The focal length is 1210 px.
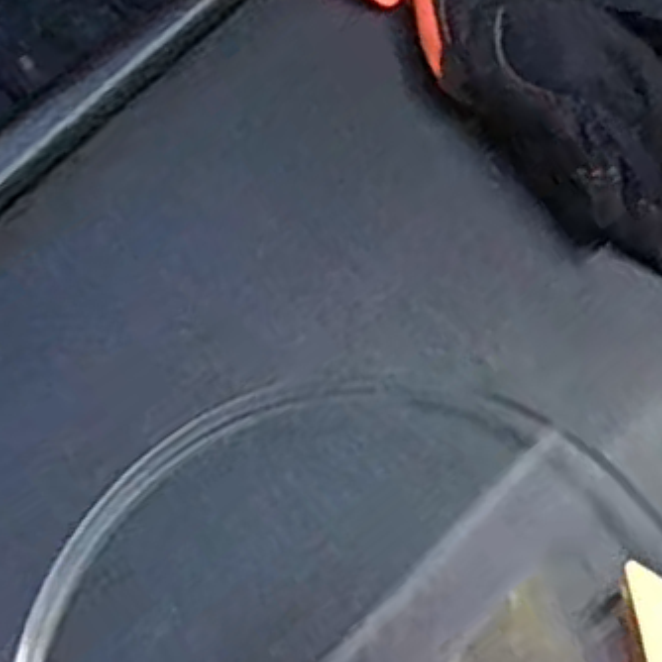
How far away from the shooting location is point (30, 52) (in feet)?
1.327

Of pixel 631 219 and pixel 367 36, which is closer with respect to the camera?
pixel 631 219

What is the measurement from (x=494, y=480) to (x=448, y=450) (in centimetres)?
1.6

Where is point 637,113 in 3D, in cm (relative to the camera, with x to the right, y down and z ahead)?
(9.4, -6.6, 36.2)

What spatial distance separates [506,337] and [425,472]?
48 millimetres

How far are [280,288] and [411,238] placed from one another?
45 millimetres

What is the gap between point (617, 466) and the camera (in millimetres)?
341

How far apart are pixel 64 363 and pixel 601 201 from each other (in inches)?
6.82

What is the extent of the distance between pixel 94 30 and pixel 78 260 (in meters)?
0.083

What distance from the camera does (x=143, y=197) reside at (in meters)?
0.402

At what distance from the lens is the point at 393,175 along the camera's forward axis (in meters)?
0.404

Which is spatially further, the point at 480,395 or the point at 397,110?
the point at 397,110

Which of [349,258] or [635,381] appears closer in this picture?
[635,381]

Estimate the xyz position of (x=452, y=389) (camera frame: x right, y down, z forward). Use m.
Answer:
(0.036, 0.017, 0.358)

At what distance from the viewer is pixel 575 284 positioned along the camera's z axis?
0.375m

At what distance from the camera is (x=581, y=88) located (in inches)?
14.24

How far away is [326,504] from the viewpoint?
35.3 centimetres

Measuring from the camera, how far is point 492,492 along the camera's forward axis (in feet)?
1.137

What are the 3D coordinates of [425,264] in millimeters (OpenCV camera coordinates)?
(30, -21, 386)

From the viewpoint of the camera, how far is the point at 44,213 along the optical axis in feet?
1.303
